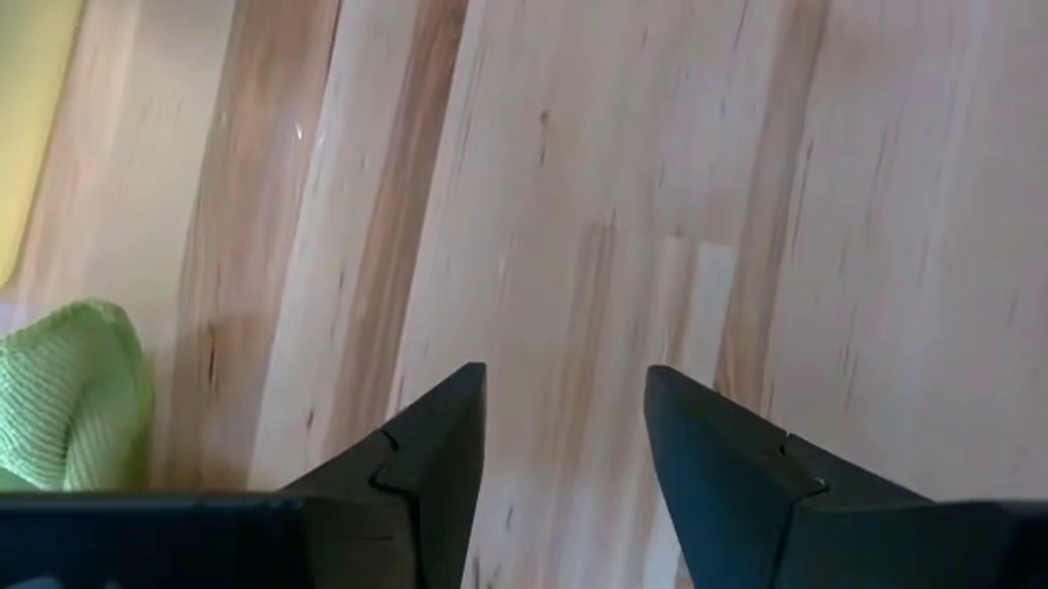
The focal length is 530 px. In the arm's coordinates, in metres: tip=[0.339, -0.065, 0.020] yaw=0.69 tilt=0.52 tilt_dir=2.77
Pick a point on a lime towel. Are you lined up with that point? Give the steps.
Lime towel: pixel (67, 401)
Where the gripper would land: (600, 382)
Gap right in the picture ≈ -0.155 m
Gap up in the picture ≈ -0.006 m
Picture right, in the arm's axes = (cos(yaw), sin(yaw)) = (cos(0.69), sin(0.69)) = (0.771, 0.637)
Picture up, in the arm's axes = (-sin(yaw), cos(yaw)) = (-0.637, 0.771)
Move = gap right × picture right + gap up × picture up = -0.155 × (0.771, 0.637) + (-0.006) × (-0.637, 0.771) = (-0.116, -0.103) m
Target = tip + move = (0.339, -0.065) + (-0.116, -0.103) = (0.223, -0.168) m
Distance to move = √((-0.116)² + (-0.103)²) = 0.155 m
Lined up (within 0.02 m)? 0.155 ≥ 0.02, so no
